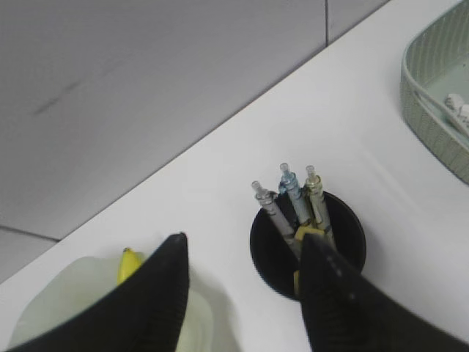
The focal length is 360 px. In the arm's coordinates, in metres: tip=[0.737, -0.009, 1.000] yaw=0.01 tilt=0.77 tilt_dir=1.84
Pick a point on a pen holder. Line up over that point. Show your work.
Pen holder: at (275, 263)
Spot straight below the gripper: (288, 287)
Gap right in the picture ≈ -0.010 m
Gap up in the picture ≈ 0.017 m
Picture right, in the arm's axes = (cos(yaw), sin(yaw)) = (cos(0.01), sin(0.01)) = (1.000, 0.010)
Picture up, in the arm's axes = (-sin(yaw), cos(yaw)) = (-0.010, 1.000)
Move = gap right * picture right + gap up * picture up = -0.010 * (1.000, 0.010) + 0.017 * (-0.010, 1.000) = (-0.010, 0.017) m
Target = tip + move = (0.737, -0.009) + (-0.010, 0.017) = (0.727, 0.008) m
Distance to move = sqrt((-0.010)^2 + 0.017^2) = 0.01972 m
Lined up before moving (within 0.02 m)? 0.01972 < 0.02, so yes
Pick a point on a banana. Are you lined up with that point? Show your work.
Banana: at (130, 260)
Spot straight below the gripper: (288, 287)
Gap right in the picture ≈ -0.141 m
Gap up in the picture ≈ 0.023 m
Picture right, in the arm's axes = (cos(yaw), sin(yaw)) = (cos(0.01), sin(0.01)) = (1.000, 0.010)
Picture up, in the arm's axes = (-sin(yaw), cos(yaw)) = (-0.010, 1.000)
Move = gap right * picture right + gap up * picture up = -0.141 * (1.000, 0.010) + 0.023 * (-0.010, 1.000) = (-0.141, 0.022) m
Target = tip + move = (0.737, -0.009) + (-0.141, 0.022) = (0.596, 0.013) m
Distance to move = sqrt((-0.141)^2 + 0.022^2) = 0.143 m
Lined up (within 0.02 m)? 0.143 >= 0.02, so no
